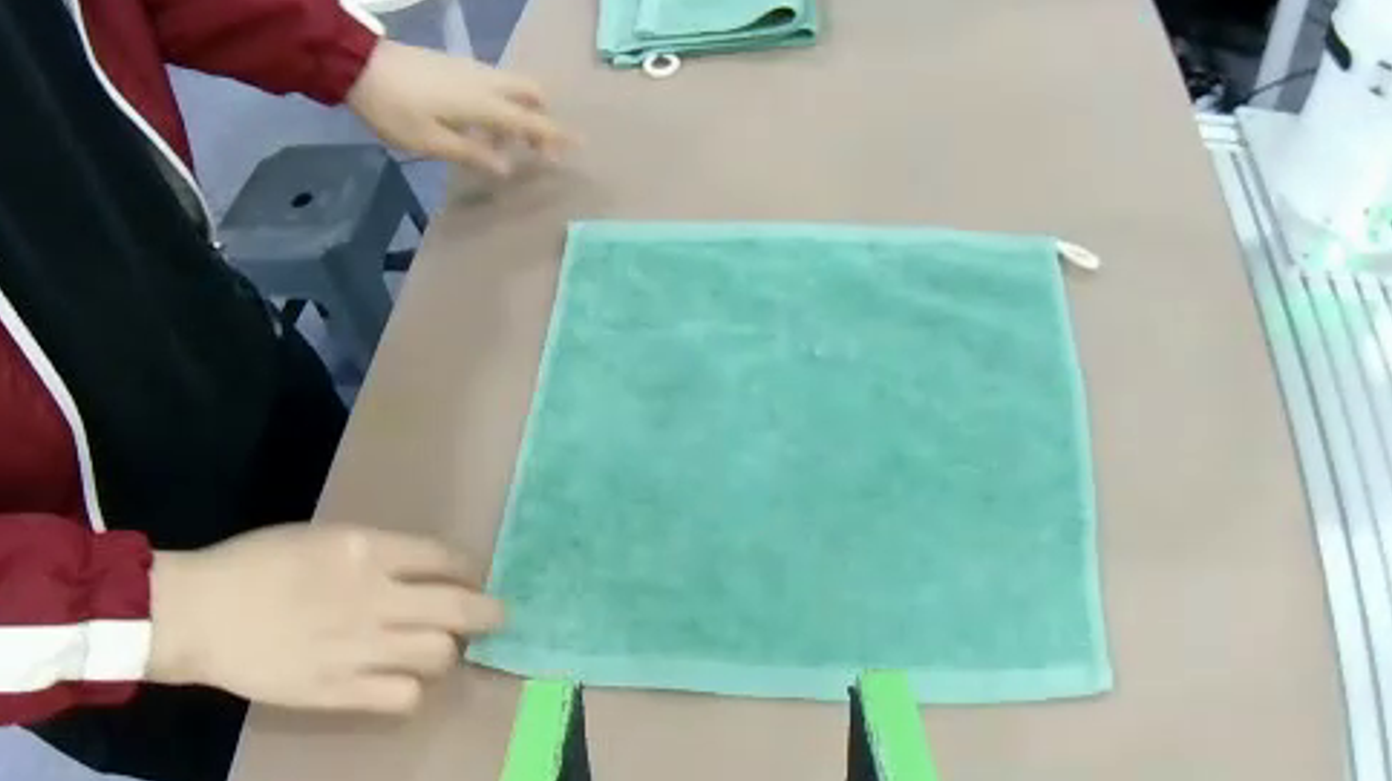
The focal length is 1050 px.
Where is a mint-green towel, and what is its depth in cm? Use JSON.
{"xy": [802, 465], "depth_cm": 60.3}
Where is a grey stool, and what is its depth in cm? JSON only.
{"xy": [309, 223], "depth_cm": 147.1}
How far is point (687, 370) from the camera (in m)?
0.65
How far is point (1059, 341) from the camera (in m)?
0.65
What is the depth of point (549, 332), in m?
0.68
